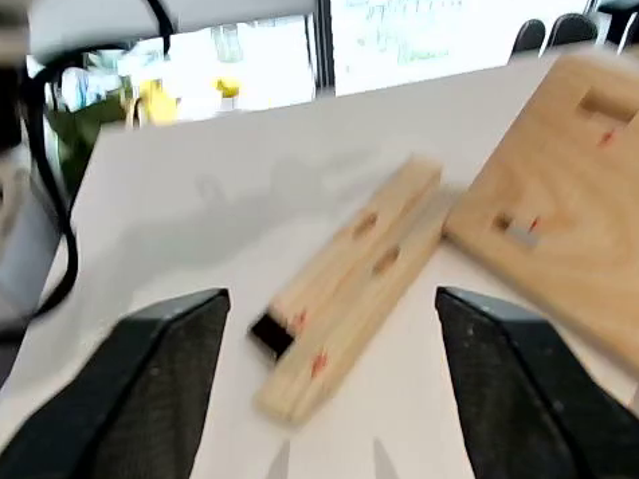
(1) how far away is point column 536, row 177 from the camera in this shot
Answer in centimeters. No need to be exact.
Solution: About 29 centimeters
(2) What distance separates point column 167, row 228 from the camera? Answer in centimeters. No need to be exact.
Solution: About 40 centimeters
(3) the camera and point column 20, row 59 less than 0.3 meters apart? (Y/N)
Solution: Y
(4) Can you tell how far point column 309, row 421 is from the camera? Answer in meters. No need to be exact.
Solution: About 0.24 meters
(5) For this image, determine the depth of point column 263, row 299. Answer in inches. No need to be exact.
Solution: About 13 inches
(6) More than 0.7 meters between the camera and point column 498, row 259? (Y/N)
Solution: N
